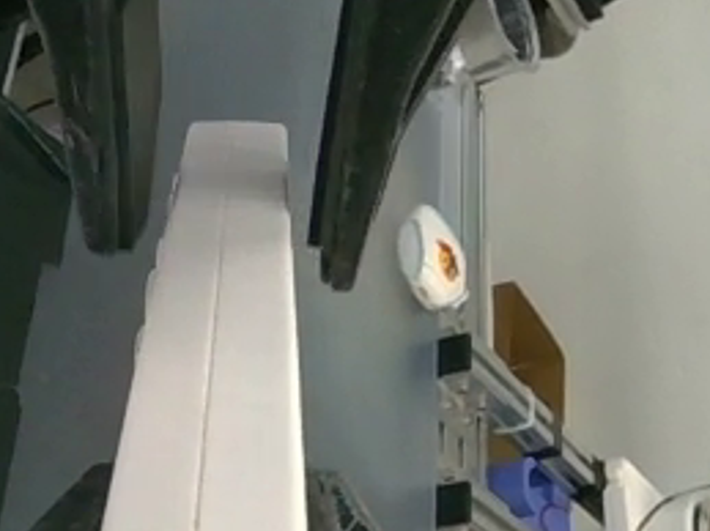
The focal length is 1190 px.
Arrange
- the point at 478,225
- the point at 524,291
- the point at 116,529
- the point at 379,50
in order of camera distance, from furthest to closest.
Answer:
the point at 524,291
the point at 478,225
the point at 379,50
the point at 116,529

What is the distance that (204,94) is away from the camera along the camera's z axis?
2.275ft

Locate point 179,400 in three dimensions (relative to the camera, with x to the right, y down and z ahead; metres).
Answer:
(-0.020, 0.015, 0.130)

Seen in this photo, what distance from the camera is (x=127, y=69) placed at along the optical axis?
18.2 cm

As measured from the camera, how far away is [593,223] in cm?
283.6

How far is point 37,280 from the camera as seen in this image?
52.5 cm

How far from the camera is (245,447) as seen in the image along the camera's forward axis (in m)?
0.122

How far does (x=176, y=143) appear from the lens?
2.145ft

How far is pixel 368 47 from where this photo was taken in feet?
0.551

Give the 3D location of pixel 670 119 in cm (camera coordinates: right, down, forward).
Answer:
(73.2, -33.8, 287.4)

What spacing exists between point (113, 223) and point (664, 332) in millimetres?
2543

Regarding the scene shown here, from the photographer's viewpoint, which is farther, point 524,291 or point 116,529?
point 524,291

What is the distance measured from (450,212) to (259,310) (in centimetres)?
83.4

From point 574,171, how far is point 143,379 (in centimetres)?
285.1

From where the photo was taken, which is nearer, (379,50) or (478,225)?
(379,50)

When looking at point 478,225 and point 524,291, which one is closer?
point 478,225

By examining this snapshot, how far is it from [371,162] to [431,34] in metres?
0.021

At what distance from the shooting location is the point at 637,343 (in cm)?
264.8

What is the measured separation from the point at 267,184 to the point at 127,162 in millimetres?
25

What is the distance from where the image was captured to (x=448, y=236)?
0.890 meters

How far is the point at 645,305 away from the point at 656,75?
0.606 metres

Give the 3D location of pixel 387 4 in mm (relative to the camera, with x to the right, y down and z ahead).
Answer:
(4, -35, 164)

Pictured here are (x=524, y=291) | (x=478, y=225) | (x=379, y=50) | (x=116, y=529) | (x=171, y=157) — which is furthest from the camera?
(x=524, y=291)
